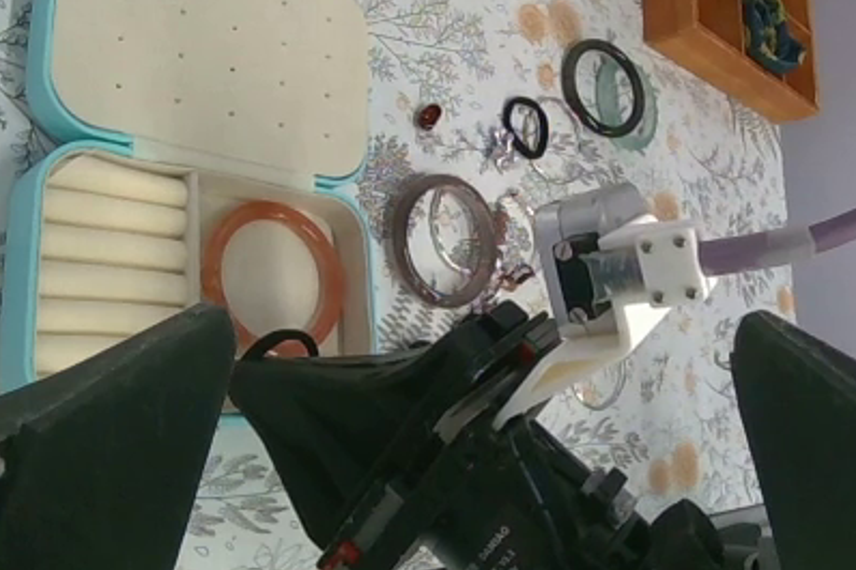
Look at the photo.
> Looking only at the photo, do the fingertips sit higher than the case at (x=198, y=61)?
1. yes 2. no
2. no
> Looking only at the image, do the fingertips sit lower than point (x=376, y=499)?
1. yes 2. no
2. no
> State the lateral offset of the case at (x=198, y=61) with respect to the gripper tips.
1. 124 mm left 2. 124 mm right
1. 124 mm left
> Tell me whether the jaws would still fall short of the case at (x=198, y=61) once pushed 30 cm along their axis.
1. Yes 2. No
2. No
